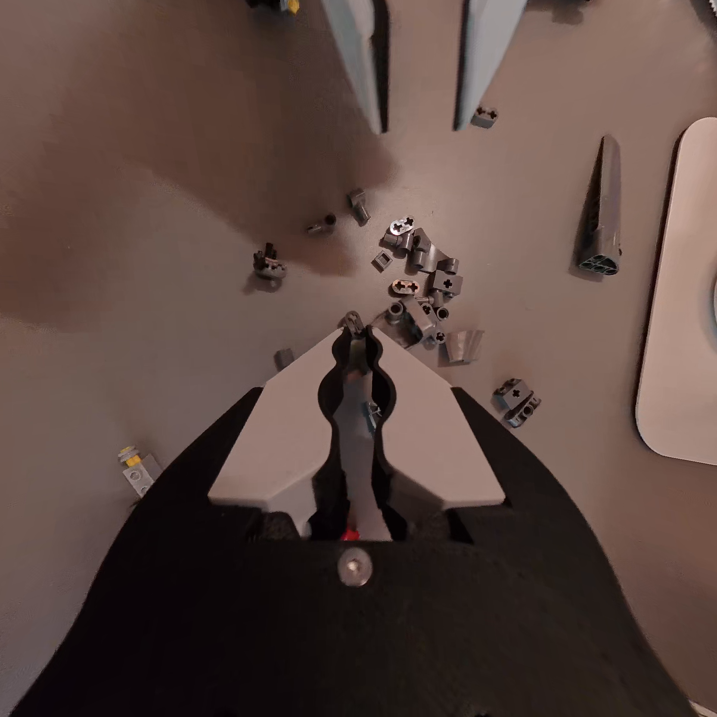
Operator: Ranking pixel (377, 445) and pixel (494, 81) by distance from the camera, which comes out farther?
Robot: pixel (494, 81)
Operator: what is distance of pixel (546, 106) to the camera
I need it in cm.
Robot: 18.1
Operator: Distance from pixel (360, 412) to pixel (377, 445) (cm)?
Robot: 8.5
